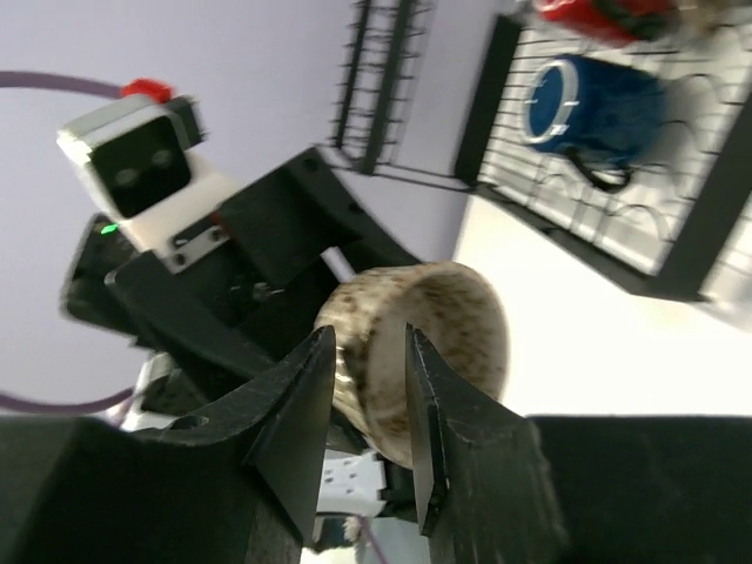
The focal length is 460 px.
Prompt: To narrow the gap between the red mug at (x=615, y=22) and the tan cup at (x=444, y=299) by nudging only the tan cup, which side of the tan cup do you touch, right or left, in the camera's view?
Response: Left.

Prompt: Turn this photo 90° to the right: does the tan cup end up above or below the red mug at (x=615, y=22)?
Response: Above.

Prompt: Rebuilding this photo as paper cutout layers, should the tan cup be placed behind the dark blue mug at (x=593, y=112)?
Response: No.

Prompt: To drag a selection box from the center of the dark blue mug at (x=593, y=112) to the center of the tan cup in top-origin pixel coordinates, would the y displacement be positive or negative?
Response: Positive.

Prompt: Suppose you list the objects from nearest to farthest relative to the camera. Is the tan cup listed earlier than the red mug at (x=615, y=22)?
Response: Yes.

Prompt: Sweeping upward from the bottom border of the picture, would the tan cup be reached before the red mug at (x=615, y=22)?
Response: Yes.

